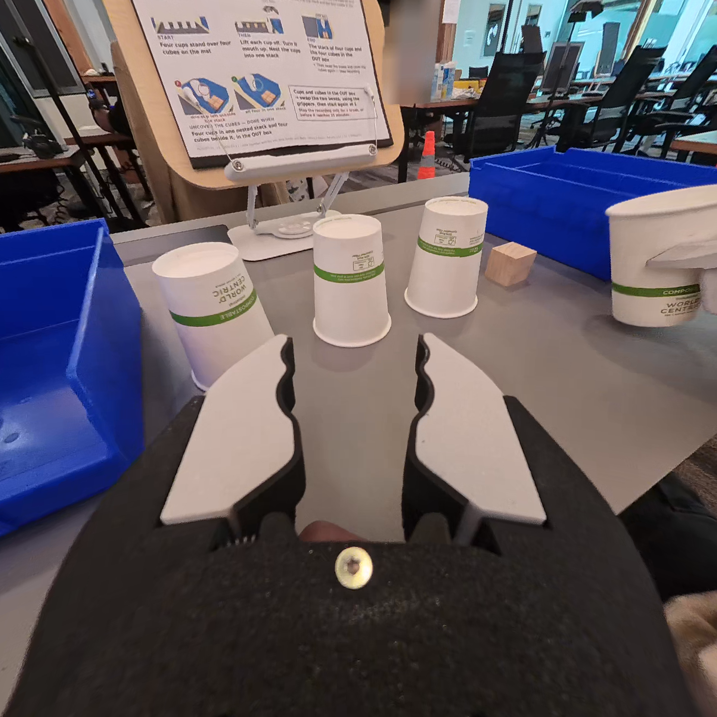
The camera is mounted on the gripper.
Operator: How far does the grey bench located at (543, 388) lie from the point of view of this shot? Report lengths in cm.
Robot: 26.6 centimetres.
Operator: Calculate the distance from the bare wooden cube located at (509, 263) to the grey bench located at (543, 388). Report lengths in cm.
Robot: 18.5 centimetres.
Operator: What depth does the camera see point (604, 139) at? Report lengths in cm.
Robot: 289.5 centimetres.
Operator: Give an estimate of the distance between point (683, 78) and point (418, 251). Report lengths in cm.
Robot: 766.8 centimetres.
Operator: I want to know how far the bare wooden cube located at (509, 263) is from the camera. Report lengths in cm.
Robot: 37.8 centimetres.
Operator: Out of point (51, 564) and point (418, 251), which is closer in?
Robot: Point (51, 564).
